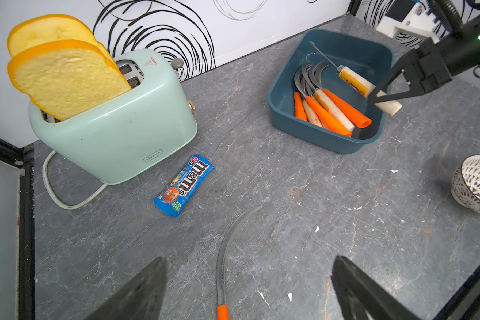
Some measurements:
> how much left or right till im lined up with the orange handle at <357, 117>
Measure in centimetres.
right: 23.4 cm
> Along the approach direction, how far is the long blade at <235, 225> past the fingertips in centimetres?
about 19.3 cm
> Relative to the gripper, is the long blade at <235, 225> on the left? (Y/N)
Y
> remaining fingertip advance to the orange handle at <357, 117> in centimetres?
about 32.5 cm
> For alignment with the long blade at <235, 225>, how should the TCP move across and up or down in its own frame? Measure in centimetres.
left: 2.6 cm, down: 17.2 cm
